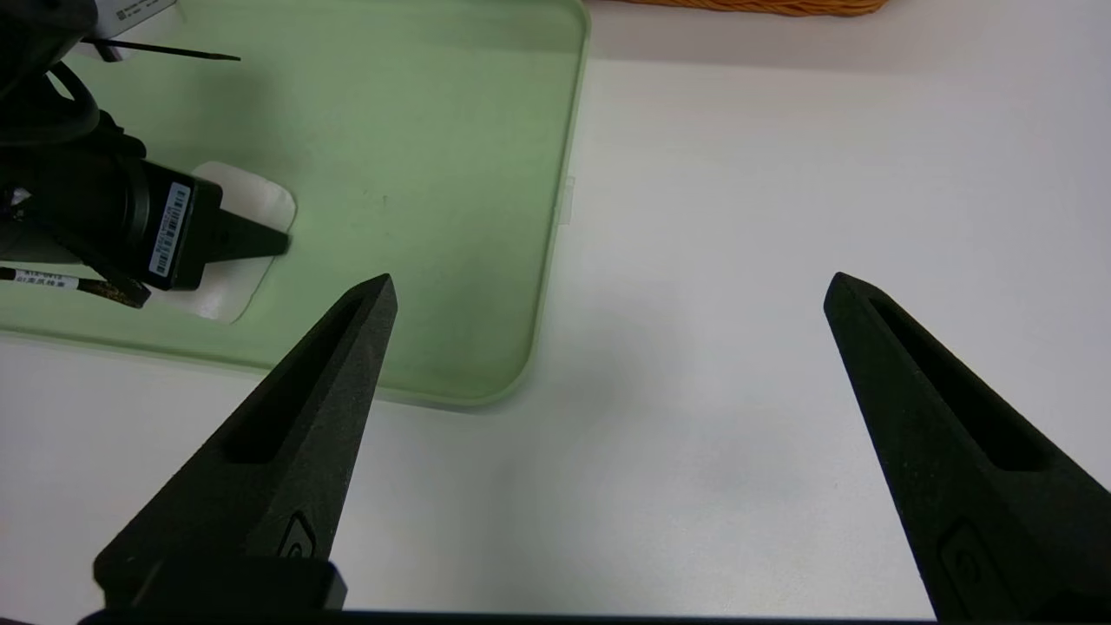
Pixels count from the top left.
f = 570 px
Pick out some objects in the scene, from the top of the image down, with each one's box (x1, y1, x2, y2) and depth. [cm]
green tray: [0, 0, 589, 405]; 34.7 cm
white rectangular object: [151, 162, 296, 324]; 31.9 cm

